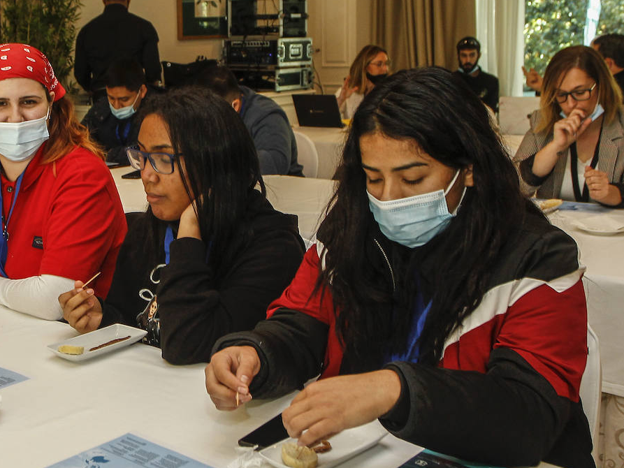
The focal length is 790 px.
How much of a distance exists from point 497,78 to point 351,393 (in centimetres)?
619

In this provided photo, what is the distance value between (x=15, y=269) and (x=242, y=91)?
81.9 inches

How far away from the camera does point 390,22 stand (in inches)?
300

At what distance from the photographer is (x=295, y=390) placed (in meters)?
1.37

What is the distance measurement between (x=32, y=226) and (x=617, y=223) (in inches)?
70.1

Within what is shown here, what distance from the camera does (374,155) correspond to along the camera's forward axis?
1299mm

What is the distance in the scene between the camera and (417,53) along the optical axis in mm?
7529

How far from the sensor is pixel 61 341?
1.61 meters

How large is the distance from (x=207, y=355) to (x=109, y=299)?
0.52m

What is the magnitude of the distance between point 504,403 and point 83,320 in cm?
93

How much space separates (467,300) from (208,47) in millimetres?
5917

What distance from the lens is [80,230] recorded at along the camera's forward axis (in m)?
1.93

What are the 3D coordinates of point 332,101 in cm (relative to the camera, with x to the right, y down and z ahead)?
(15, -94, 566)

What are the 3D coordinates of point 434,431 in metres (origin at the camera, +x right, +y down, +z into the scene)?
(0.16, 0.26, 1.06)

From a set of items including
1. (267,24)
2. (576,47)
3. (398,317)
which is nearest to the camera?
(398,317)

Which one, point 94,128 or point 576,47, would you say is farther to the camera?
point 94,128

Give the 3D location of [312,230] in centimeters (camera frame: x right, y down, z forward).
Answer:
(0, -1, 275)

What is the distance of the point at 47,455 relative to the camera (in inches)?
44.5

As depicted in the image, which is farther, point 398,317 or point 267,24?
point 267,24

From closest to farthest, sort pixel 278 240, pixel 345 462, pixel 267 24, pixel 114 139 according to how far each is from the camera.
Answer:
pixel 345 462, pixel 278 240, pixel 114 139, pixel 267 24

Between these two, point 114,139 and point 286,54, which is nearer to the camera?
point 114,139

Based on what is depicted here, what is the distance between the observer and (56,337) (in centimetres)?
166

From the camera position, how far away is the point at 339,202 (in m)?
1.42
